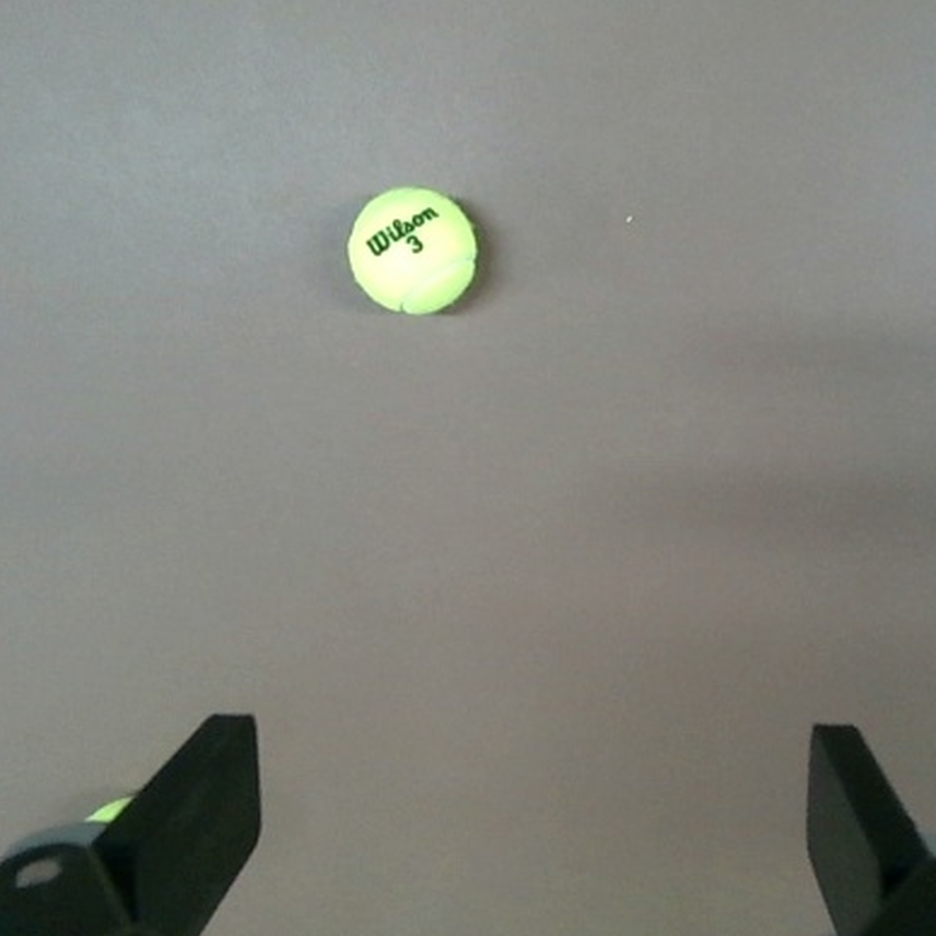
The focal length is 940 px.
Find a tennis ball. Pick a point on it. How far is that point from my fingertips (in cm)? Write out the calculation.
Where the fingertips would meet: pixel (535, 776), depth ~ 16.4 cm
Tennis ball: pixel (411, 237), depth ~ 48.9 cm
Forward = object depth - fingertip depth = 48.9 - 16.4 = 32.5 cm
Right of the fingertips ~ -8.5 cm
Down from the fingertips ~ -15.9 cm
Distance = sqrt(forward**2 + right**2 + down**2) = sqrt(32.5**2 + (-8.5)**2 + (-15.9)**2) = 37.2 cm
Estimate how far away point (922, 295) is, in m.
0.558
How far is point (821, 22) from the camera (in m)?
0.529
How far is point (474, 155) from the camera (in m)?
0.539
